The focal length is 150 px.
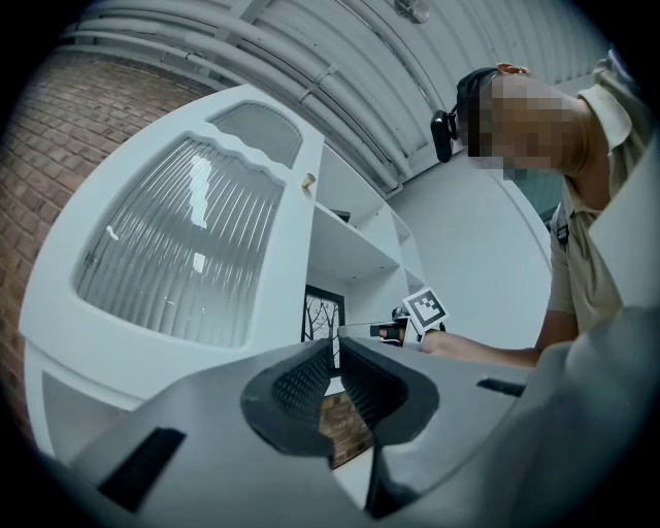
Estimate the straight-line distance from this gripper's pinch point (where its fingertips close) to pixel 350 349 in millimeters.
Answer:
15

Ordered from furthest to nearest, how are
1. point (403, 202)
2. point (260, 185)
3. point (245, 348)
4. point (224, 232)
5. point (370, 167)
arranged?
point (403, 202) > point (370, 167) > point (260, 185) > point (224, 232) > point (245, 348)

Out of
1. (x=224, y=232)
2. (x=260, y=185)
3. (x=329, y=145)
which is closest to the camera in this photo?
(x=224, y=232)

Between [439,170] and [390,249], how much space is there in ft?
3.911

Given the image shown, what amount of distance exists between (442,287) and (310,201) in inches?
39.55

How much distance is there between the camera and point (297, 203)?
9.43 inches

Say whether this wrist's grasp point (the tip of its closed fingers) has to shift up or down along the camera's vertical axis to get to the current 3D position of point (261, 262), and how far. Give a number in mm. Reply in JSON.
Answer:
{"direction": "up", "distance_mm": 53}

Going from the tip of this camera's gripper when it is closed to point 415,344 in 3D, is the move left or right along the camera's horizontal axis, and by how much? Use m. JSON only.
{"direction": "right", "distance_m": 0.120}

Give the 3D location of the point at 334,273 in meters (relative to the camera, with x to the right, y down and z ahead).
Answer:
(0.013, 0.044, 0.592)

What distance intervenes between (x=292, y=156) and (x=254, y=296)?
283 millimetres

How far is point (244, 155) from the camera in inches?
7.63

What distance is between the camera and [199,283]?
0.408 feet

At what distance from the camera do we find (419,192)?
1220 mm

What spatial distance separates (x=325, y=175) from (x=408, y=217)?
0.966 meters

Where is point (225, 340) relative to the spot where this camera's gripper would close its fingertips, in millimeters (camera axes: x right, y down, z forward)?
(-109, 21, 12)

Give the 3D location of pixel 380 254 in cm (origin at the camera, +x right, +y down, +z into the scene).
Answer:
(14.7, -2.5, 45.8)

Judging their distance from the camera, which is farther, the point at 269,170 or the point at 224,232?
the point at 269,170

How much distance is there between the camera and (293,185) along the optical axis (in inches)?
9.75

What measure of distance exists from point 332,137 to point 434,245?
3.474 feet

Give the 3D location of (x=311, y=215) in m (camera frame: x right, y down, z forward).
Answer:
(-0.032, -0.079, 0.253)

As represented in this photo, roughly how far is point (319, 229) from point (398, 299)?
0.349 m

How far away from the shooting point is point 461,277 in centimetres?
80.0

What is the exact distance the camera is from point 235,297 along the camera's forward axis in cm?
14.3

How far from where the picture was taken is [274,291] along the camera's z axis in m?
0.168

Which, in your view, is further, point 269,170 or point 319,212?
point 319,212

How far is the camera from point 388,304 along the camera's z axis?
510 mm

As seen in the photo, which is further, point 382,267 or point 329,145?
point 329,145
